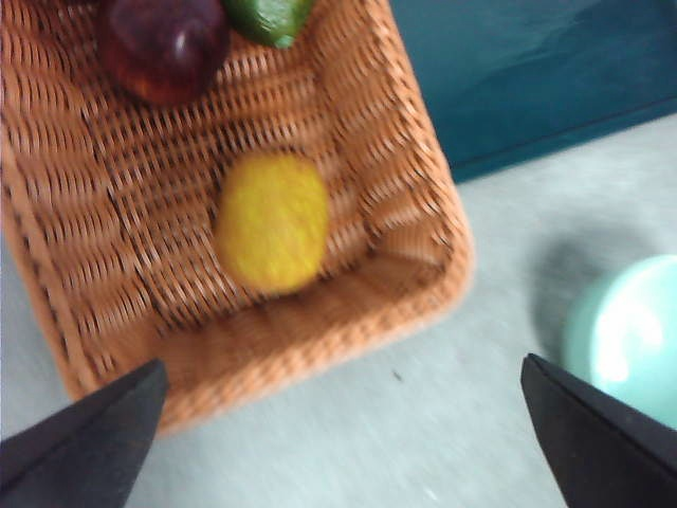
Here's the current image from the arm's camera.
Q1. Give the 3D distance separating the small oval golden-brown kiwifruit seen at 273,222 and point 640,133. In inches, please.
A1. 11.3 in

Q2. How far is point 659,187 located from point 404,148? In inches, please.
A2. 8.8 in

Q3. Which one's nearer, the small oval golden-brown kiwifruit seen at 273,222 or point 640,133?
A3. the small oval golden-brown kiwifruit seen at 273,222

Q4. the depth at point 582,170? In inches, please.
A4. 13.3 in

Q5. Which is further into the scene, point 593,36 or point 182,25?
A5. point 593,36

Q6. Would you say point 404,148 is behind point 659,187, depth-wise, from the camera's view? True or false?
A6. false

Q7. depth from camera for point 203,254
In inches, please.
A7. 10.6 in

